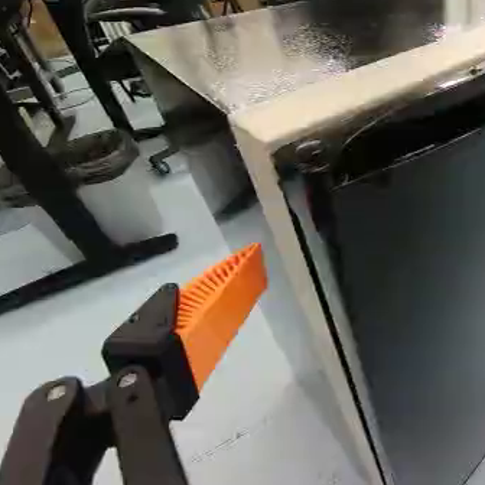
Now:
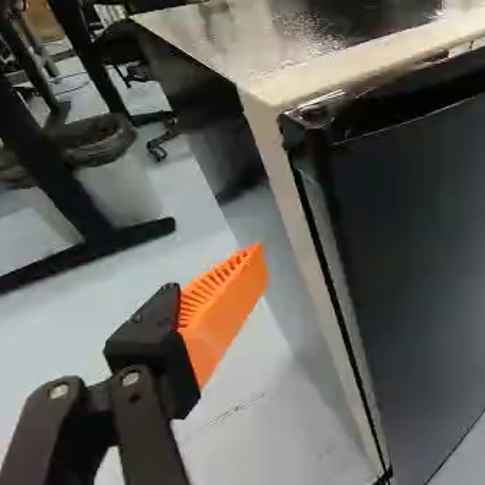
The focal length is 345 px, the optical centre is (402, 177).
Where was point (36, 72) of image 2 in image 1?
[41, 88]
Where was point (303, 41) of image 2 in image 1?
[303, 62]
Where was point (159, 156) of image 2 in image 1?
[162, 171]
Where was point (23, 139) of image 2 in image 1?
[24, 157]
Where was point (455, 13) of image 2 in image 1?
[460, 30]
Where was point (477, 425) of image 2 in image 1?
out of view
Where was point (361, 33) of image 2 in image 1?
[362, 54]
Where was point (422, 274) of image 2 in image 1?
[433, 314]
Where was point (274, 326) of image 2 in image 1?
[277, 348]
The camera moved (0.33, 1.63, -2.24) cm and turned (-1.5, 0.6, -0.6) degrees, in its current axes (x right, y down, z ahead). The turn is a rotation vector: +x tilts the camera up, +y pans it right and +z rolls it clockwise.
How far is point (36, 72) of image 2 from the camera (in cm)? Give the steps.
Match in image 1: (41, 88)
Lens distortion: too large to triangulate
Depth by eye ≈ 203.9 cm
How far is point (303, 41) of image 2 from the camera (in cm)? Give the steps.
Match in image 1: (303, 62)
Lens distortion: small
Without the rotation = (303, 62) rotated by (1.5, -0.6, 0.6) degrees = (299, 50)
Shift in y = 50 - 41 = 9 px, too small to triangulate
Depth by eye ≈ 26.9 cm
